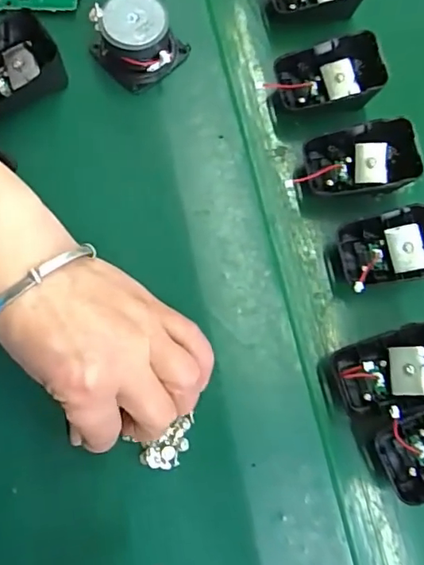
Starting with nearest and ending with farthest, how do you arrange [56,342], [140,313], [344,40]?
[56,342]
[140,313]
[344,40]

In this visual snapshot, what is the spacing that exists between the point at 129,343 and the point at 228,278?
0.313 ft

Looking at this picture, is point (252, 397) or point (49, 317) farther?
point (252, 397)

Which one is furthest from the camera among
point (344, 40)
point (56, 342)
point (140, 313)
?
point (344, 40)

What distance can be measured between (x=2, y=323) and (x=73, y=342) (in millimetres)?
37

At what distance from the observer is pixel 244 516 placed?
0.968 ft

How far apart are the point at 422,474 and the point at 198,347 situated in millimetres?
148

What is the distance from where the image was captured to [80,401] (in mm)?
241

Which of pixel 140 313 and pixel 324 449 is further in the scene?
pixel 324 449

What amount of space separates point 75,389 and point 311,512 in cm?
15.5

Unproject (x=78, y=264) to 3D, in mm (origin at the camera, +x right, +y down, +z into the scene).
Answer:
(-66, -9, 259)

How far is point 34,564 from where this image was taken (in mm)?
294

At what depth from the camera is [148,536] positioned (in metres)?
0.296

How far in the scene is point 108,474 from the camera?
29.9cm

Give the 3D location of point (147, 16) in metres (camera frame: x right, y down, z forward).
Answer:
(-0.041, -0.169, 0.326)

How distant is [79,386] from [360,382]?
0.549 ft

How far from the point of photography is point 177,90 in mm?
354

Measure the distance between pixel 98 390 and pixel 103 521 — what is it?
10.1cm

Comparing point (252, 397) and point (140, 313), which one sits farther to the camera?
point (252, 397)

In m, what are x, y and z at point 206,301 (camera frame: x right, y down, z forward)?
(-0.003, 0.012, 0.321)

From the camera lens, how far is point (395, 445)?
0.307 meters

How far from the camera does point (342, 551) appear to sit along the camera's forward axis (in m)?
0.298

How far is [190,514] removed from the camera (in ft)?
0.978
